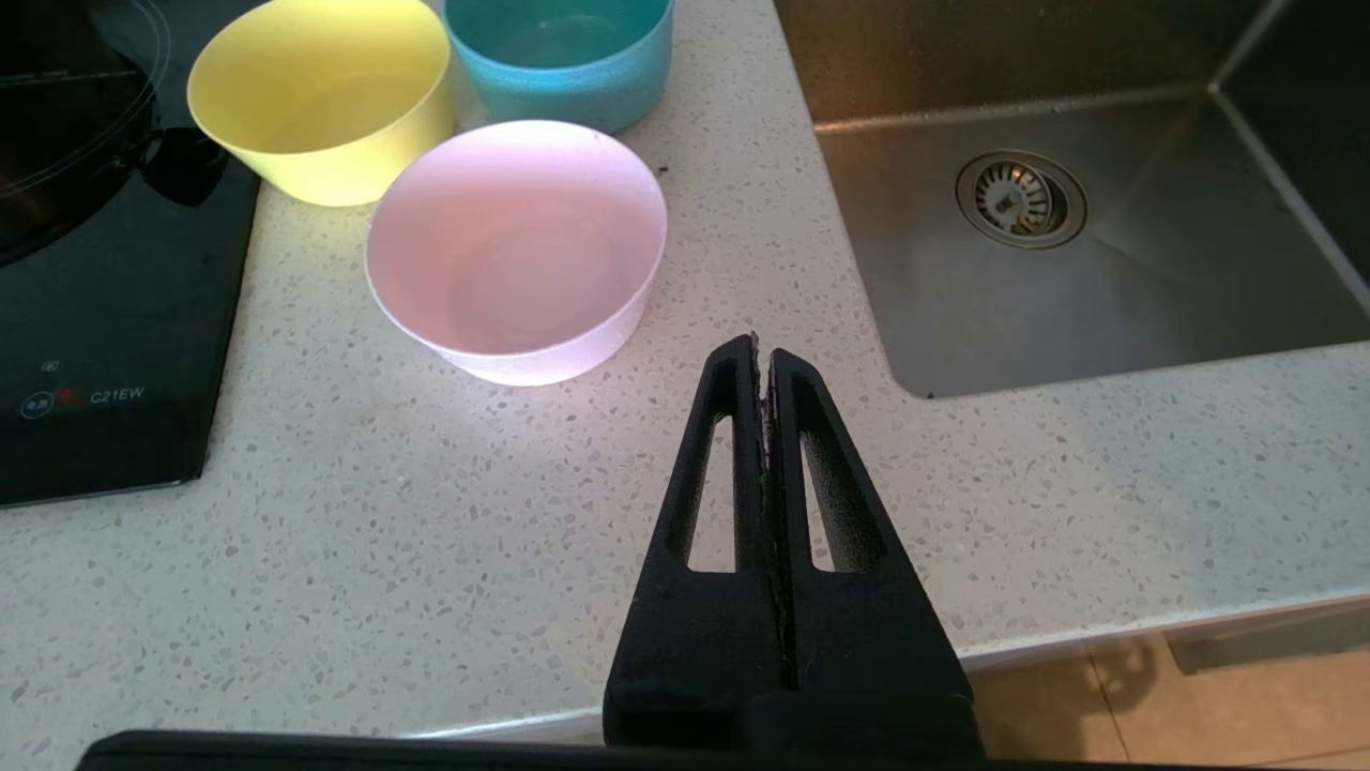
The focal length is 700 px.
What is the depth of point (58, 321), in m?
0.31
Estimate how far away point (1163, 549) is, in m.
0.26
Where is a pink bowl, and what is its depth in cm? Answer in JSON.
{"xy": [516, 239], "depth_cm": 31.3}
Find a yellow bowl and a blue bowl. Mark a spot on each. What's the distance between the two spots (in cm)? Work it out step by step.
Yellow bowl: pixel (321, 89), depth ≈ 36.4 cm
Blue bowl: pixel (526, 46), depth ≈ 36.9 cm
Offset across the image ≈ 10.9 cm
Depth offset = 36.9 − 36.4 = 0.5 cm
Straight-line distance = √(offset across the image² + depth offset²) = √(10.9² + 0.5²) = 10.9 cm
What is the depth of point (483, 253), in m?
0.31
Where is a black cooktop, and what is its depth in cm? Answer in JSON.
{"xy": [125, 194], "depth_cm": 34.7}
